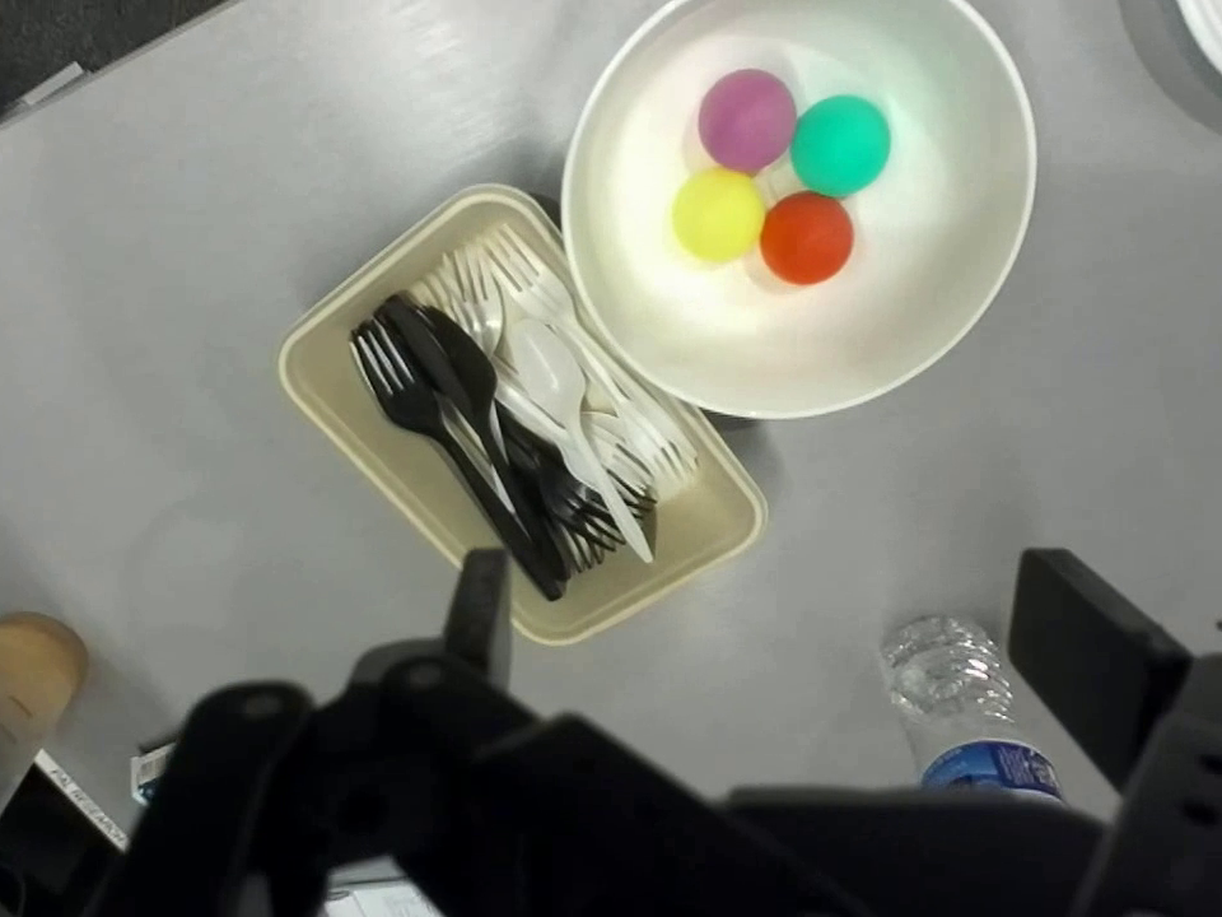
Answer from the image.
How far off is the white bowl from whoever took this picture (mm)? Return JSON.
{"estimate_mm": 384}
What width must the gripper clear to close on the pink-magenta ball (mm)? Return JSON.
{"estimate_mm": 39}
